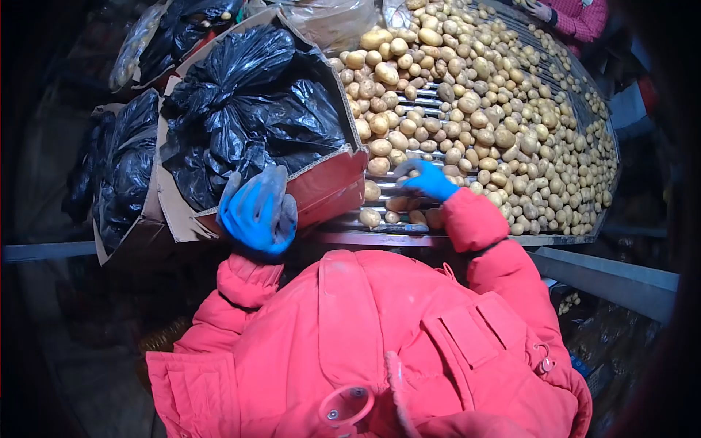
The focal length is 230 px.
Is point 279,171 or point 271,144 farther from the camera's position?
point 271,144

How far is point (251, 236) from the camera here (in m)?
0.250

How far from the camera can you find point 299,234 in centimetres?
47.2

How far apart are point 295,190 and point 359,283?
5.34 inches

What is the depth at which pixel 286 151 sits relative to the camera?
11.85 inches

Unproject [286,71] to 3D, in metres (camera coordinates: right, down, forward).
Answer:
(-0.083, -0.210, 0.271)

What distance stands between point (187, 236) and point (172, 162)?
14.8 centimetres

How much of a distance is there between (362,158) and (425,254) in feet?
3.569

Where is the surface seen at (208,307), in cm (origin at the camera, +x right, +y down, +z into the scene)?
(-20.7, 14.1, 27.8)

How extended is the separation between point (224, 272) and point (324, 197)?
185 mm

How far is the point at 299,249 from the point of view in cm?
63.1

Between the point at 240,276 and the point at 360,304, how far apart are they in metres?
0.183

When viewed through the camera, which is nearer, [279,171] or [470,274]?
[279,171]

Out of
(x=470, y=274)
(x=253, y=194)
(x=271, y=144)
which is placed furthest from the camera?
(x=470, y=274)

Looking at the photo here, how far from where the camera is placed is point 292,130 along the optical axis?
0.296 m

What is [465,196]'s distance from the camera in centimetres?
35.8

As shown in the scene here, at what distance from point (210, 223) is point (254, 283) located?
11.3 centimetres

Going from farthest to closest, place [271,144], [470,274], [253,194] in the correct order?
[470,274]
[271,144]
[253,194]

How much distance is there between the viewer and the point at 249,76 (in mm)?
281

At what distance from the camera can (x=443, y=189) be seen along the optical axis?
0.397 m

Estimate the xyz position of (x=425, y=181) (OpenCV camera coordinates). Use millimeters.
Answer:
(157, -66, 412)

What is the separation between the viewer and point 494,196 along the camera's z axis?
0.452 m

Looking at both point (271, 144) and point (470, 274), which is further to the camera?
point (470, 274)
